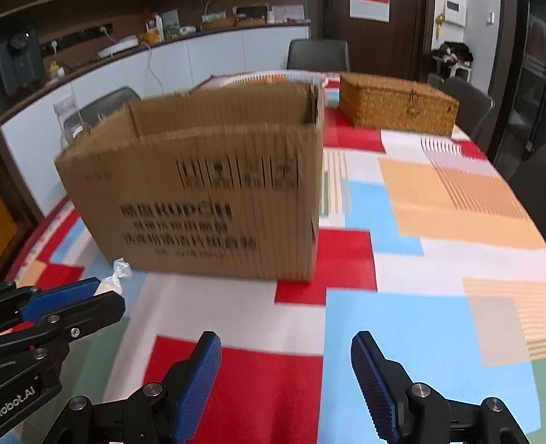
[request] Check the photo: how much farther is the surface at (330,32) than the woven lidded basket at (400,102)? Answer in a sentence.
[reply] The depth offset of the surface at (330,32) relative to the woven lidded basket at (400,102) is 139.0cm.
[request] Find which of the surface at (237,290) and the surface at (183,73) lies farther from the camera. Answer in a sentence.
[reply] Of the surface at (237,290) and the surface at (183,73), the camera is farther from the surface at (183,73).
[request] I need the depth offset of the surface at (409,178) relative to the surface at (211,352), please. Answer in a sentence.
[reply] The surface at (409,178) sits deeper in the scene than the surface at (211,352), by 28.4cm.
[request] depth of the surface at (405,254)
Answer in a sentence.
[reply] The camera depth at the surface at (405,254) is 26.6cm.
